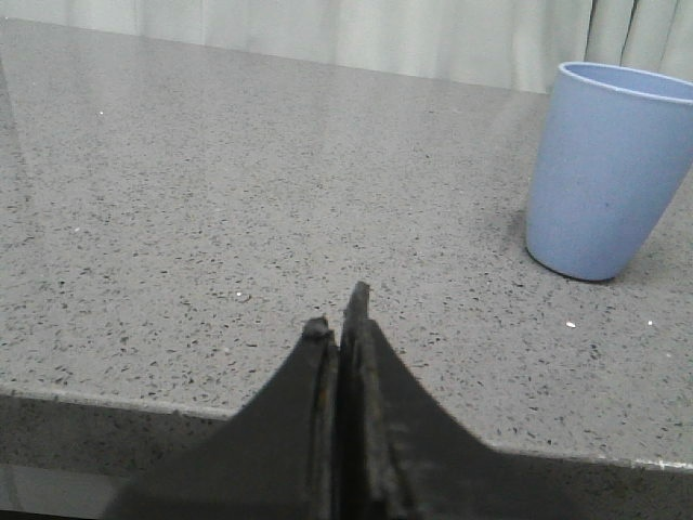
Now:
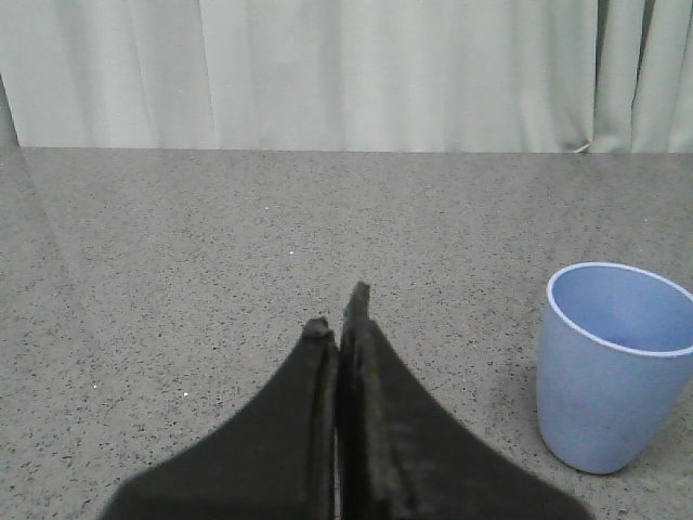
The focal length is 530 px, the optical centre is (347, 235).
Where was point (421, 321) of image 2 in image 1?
[407, 171]
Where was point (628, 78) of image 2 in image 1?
[621, 23]
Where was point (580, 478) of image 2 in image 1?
[567, 281]
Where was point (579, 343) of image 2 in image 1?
[592, 97]
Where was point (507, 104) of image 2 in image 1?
[502, 36]
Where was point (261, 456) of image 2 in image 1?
on the gripper
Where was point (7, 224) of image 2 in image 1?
out of view
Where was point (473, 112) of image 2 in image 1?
[468, 39]
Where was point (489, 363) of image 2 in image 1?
[476, 204]
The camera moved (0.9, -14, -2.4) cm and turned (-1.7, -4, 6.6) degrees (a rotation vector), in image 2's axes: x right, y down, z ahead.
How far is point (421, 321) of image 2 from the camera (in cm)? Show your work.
Same point in image 1: (407, 171)
Lens distortion: small
With the camera's turn undone = (407, 171) rotated by (1.7, 4, -6.6) degrees = (436, 146)
Shift in y = 146 − 321 = -175 px
Pixels from centre = 146 − 235 = -89 px
Depth = (focal length × move down − pixels from centre × move ahead) ÷ shift = (530 × (-14) − (-89) × (-2.4)) ÷ (-175) = (-7420 − 213.6) ÷ (-175) = -7633.6 ÷ (-175) = 43.6 cm
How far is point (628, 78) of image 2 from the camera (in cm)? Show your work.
Same point in image 1: (621, 23)
Lens distortion: small
With the camera's turn undone = (621, 23) rotated by (1.7, 4, -6.6) degrees = (645, -38)
Shift in y = -38 − 78 = -116 px
Pixels from centre = -38 − 235 = -273 px
Depth = (focal length × move down − pixels from centre × move ahead) ÷ shift = (530 × (-14) − (-273) × (-2.4)) ÷ (-116) = (-7420 − 655.2) ÷ (-116) = -8075.2 ÷ (-116) = 69.6 cm
